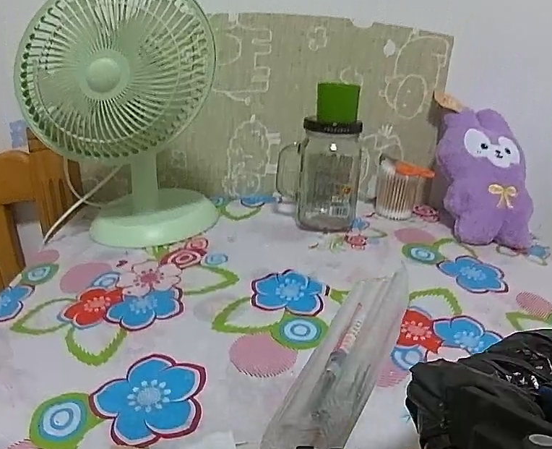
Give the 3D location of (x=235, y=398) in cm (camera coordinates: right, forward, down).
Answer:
(-2.9, 28.8, 11.8)

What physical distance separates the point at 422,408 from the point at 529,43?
2.257 feet

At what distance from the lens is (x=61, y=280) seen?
449mm

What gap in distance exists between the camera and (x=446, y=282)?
0.453m

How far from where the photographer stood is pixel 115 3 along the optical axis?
383 millimetres

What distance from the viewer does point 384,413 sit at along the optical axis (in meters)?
0.275

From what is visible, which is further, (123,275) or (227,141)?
(227,141)

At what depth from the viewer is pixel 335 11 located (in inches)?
23.45

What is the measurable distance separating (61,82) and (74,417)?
12.73 inches

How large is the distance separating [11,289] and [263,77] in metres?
0.435

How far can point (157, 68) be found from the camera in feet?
1.354

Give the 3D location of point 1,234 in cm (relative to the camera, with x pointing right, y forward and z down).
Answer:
(-47.2, 66.9, -1.3)

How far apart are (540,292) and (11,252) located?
0.799 m

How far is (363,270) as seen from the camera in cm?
46.8

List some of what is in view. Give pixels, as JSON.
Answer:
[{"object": "clear plastic packet", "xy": [345, 374]}]

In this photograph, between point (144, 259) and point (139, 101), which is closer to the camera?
point (139, 101)

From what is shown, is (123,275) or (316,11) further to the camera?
(316,11)

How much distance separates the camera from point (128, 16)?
1.271 feet
